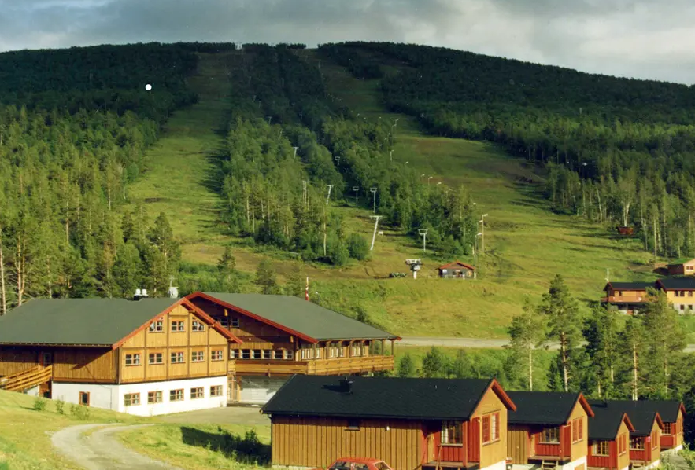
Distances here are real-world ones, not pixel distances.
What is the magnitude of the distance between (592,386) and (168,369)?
32987 millimetres

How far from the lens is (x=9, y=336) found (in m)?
66.8

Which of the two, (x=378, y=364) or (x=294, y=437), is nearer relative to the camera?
(x=294, y=437)

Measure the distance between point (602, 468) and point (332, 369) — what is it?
24608 millimetres

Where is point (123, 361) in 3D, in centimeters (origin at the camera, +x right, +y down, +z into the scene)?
(-1470, 833, 6399)

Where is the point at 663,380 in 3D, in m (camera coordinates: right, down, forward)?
(24.19, 11.21, 76.11)

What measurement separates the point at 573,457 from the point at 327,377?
536 inches

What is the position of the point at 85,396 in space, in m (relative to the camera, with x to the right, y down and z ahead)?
(-17.25, 10.65, 64.18)

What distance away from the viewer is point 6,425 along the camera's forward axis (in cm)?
4485

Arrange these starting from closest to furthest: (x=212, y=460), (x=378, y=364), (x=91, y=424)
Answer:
(x=212, y=460) < (x=91, y=424) < (x=378, y=364)

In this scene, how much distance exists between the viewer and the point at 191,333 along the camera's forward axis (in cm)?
7000

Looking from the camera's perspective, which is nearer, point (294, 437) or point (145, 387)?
point (294, 437)

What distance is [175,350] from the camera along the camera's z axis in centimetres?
6839

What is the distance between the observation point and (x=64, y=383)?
2548 inches

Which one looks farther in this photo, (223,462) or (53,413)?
(53,413)

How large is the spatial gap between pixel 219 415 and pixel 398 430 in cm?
2478

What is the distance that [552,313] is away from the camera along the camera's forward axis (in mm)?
76402

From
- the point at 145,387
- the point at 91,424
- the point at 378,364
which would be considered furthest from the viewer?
the point at 378,364

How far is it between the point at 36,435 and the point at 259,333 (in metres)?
31.9

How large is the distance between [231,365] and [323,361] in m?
6.96

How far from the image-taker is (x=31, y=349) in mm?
66053

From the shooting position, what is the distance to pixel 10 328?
68140mm

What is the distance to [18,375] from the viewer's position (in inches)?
2537
